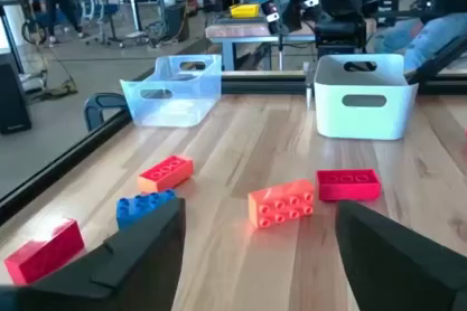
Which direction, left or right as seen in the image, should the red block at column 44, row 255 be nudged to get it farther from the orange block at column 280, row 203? Left.
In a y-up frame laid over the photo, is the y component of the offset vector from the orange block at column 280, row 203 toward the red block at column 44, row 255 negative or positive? Negative.
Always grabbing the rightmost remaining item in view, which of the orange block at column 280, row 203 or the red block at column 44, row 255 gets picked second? The red block.
